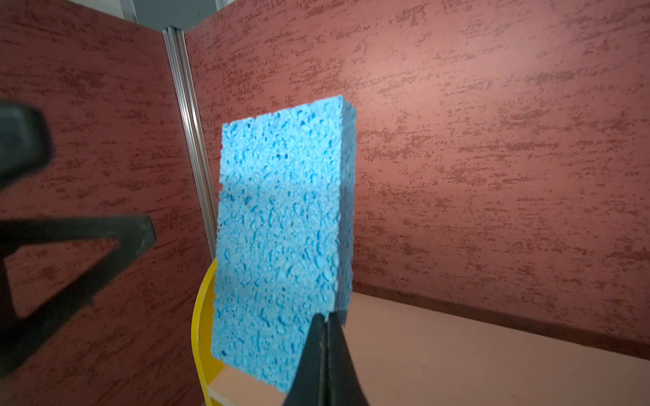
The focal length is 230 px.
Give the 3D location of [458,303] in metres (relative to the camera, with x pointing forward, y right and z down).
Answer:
(0.419, 0.253, 0.183)

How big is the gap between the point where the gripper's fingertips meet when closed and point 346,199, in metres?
0.05

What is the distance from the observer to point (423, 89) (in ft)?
1.19

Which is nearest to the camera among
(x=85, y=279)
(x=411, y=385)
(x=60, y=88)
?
(x=85, y=279)

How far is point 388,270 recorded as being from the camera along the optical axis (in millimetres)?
468

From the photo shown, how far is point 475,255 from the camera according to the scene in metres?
0.39

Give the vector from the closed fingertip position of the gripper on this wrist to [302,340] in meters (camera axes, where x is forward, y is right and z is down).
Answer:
(0.000, -0.006, 0.005)

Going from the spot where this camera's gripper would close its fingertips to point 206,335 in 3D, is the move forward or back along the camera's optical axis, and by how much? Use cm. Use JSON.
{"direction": "forward", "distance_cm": 15.2}

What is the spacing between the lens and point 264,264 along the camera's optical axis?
0.11 metres

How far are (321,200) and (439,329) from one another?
0.941ft

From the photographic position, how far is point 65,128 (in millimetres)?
431

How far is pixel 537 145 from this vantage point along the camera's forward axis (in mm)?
317

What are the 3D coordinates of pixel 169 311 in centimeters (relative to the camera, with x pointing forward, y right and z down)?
(60.2, -39.7, 28.3)

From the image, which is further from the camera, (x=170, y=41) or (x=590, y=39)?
(x=170, y=41)

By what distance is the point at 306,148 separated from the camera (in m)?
0.10

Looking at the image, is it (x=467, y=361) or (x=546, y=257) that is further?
(x=546, y=257)

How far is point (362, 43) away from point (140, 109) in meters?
0.52

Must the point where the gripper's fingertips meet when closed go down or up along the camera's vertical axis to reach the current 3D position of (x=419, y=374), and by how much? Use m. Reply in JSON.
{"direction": "down", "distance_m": 0.122}

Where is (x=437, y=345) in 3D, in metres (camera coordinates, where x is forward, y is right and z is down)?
(0.266, 0.136, 0.162)

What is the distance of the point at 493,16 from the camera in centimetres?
30.6

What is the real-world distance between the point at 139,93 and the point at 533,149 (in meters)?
0.77

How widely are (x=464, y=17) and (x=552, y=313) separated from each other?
1.439 feet

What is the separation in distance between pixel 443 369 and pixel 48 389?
669mm

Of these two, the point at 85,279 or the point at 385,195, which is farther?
the point at 385,195

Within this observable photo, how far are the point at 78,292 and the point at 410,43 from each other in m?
0.44

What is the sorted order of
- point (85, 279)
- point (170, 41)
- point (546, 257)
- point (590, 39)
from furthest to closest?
point (170, 41)
point (546, 257)
point (590, 39)
point (85, 279)

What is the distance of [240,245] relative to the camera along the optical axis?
117 millimetres
